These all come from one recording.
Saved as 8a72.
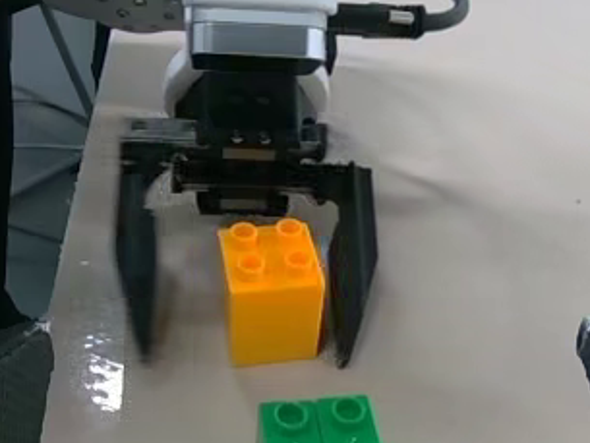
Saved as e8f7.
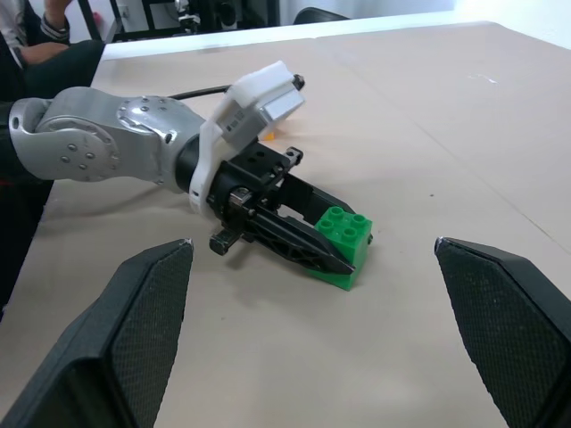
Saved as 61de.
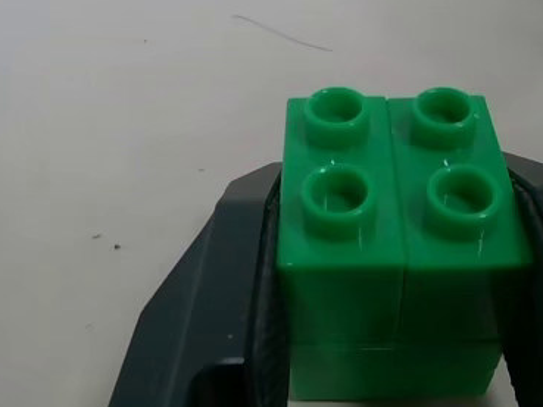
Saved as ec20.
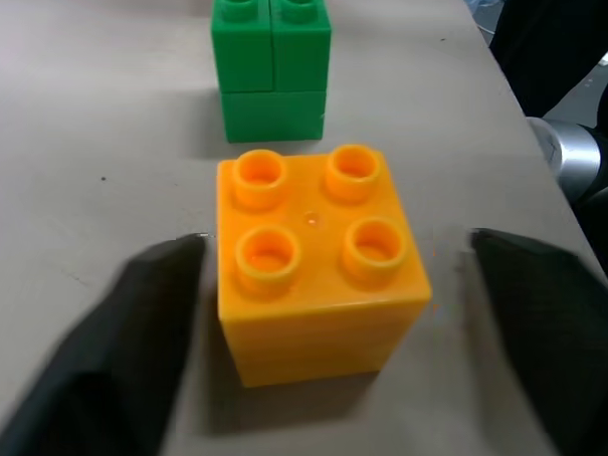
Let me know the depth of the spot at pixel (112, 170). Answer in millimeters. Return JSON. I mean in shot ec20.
{"estimate_mm": 114}
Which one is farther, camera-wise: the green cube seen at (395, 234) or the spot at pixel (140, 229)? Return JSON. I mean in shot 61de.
{"estimate": "spot at pixel (140, 229)"}
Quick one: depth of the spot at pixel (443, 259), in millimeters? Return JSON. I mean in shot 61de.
{"estimate_mm": 69}
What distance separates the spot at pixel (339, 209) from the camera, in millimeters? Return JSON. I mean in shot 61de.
{"estimate_mm": 76}
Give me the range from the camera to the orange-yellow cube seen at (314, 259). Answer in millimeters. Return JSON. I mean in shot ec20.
{"estimate_mm": 67}
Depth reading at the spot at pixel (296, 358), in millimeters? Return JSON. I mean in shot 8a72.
{"estimate_mm": 263}
